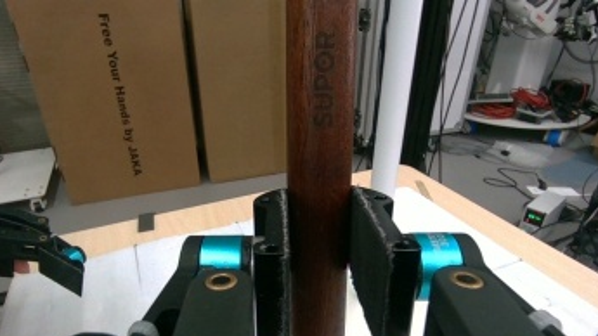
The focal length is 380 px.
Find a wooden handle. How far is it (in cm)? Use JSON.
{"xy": [319, 19], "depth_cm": 8.7}
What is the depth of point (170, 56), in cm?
169.2
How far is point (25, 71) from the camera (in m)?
2.156
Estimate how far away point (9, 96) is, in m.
2.185
